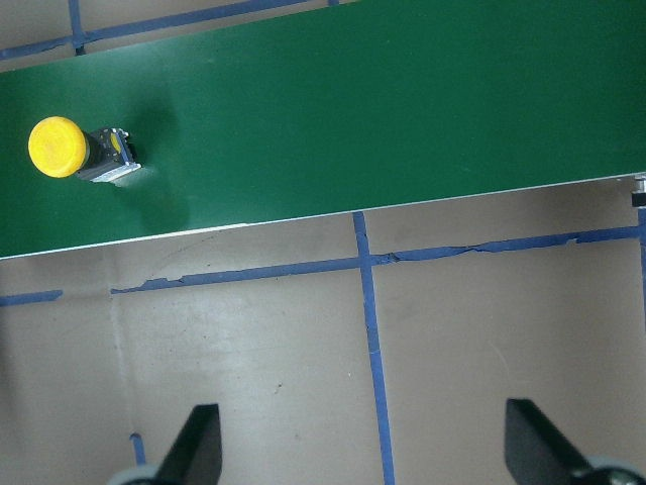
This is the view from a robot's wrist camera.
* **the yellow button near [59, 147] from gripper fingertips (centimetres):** 25.9
